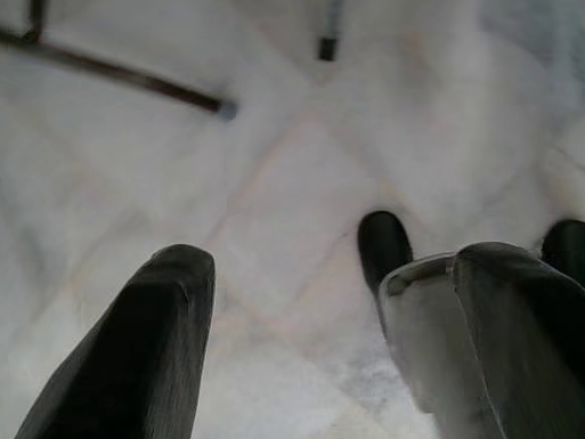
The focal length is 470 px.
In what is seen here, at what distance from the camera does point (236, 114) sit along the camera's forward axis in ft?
2.071

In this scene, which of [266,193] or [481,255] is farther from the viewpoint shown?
[266,193]

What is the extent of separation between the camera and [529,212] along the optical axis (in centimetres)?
62.5

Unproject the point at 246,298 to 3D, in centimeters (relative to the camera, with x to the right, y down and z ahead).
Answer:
(-6.3, 11.0, 65.0)

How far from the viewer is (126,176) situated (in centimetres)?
64.6

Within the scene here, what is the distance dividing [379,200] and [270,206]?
149mm

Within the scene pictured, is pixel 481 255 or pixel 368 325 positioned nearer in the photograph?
pixel 481 255

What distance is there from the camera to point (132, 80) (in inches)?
21.02

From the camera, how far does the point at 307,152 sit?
63.2 cm

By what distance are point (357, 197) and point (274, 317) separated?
0.669 feet

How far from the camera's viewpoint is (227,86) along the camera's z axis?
628 mm

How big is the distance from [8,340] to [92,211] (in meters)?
0.230

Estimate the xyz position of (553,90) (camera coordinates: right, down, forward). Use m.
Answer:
(0.351, -0.173, 0.614)

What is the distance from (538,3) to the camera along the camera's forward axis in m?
0.608

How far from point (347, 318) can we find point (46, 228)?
0.443m

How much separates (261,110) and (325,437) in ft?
1.545

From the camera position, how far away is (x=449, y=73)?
61.7 cm

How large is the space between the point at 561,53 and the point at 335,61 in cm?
30.2

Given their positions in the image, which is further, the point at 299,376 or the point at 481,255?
the point at 299,376

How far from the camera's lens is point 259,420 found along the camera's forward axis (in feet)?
2.160

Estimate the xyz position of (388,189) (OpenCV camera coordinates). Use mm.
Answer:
(132, -41, 631)
